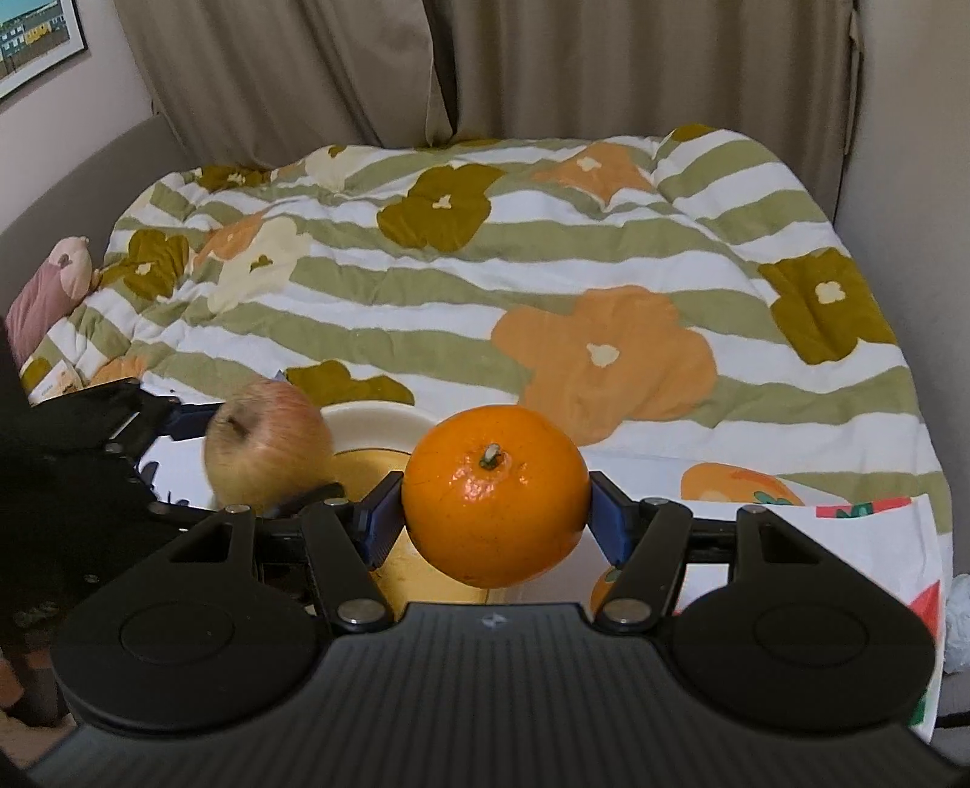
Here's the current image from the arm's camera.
Input: What's the length of the vector from the apple @ 267,450 to the orange @ 496,482? Use a full sentence.
Output: distance from the apple @ 267,450 to the orange @ 496,482 is roughly 12.3 cm
Input: Compare the depth of the orange @ 496,482 and the apple @ 267,450. Which is farther? Use a full sentence.
Output: Of the orange @ 496,482 and the apple @ 267,450, the more remote from the camera is the apple.
Input: From this photo, how wide is the orange @ 496,482? Use a full sentence.
Output: To fit around the orange @ 496,482, the fingers should spread 5.2 cm.
